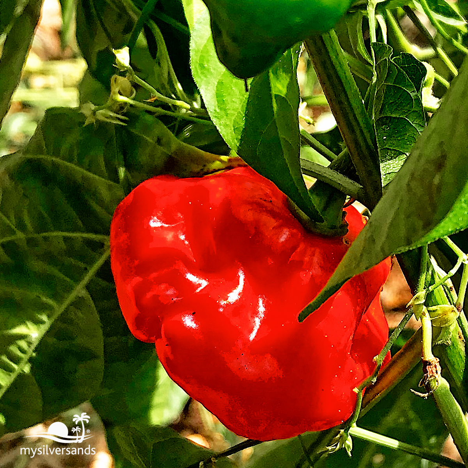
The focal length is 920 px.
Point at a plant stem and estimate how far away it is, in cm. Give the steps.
Position in the image: (348, 110)
Edges: (321, 34), (378, 199)
Size in the image = sqrt((378 - 321)^2 + (199 - 34)^2) = 175 px
Actual size: about 2.8 cm
Depth = focal length * actual size / size in the image = 920 * 2.8 / 175 = 14.7 cm
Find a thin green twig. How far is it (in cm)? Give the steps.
Position in the image: (159, 110)
Edges: (113, 97), (211, 124)
Size in the image = sqrt((211 - 113)^2 + (124 - 97)^2) = 102 px
Actual size: about 2.0 cm
Depth = focal length * actual size / size in the image = 920 * 2.0 / 102 = 18.0 cm
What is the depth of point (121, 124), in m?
0.183
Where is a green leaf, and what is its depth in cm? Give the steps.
Position in the image: (253, 110)
Edges: (184, 4), (321, 219)
Size in the image = sqrt((321 - 184)^2 + (219 - 4)^2) = 255 px
Actual size: about 4.0 cm
Depth = focal length * actual size / size in the image = 920 * 4.0 / 255 = 14.4 cm
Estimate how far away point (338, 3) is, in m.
0.106
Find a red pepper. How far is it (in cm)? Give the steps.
Position in the image: (245, 302)
Edges: (133, 192), (353, 405)
Size in the image = sqrt((353 - 133)^2 + (405 - 192)^2) = 306 px
Actual size: about 5.5 cm
Depth = focal length * actual size / size in the image = 920 * 5.5 / 306 = 16.5 cm
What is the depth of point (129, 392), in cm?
22.6
